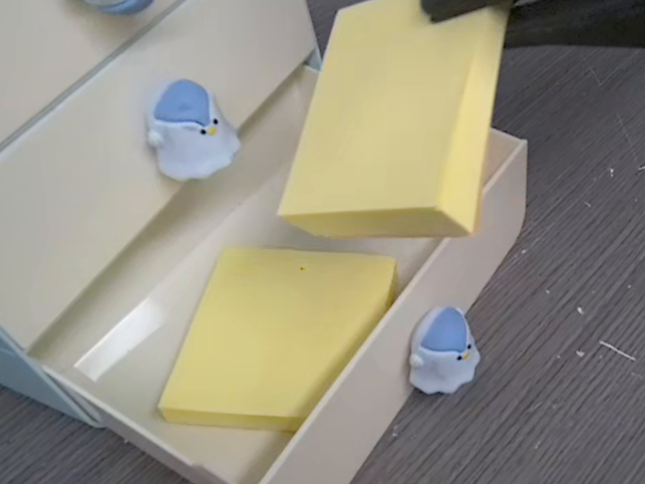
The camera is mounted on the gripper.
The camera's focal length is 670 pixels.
Work out how far point [343, 394] is from the camera's viewpoint. A rough figure will do. 9 in
Work out how far point [308, 28] is from the camera's viewpoint. A rough figure will do. 13 in
Work out how far point [305, 212] is from the camera's viewpoint. A rough figure will do. 9 in
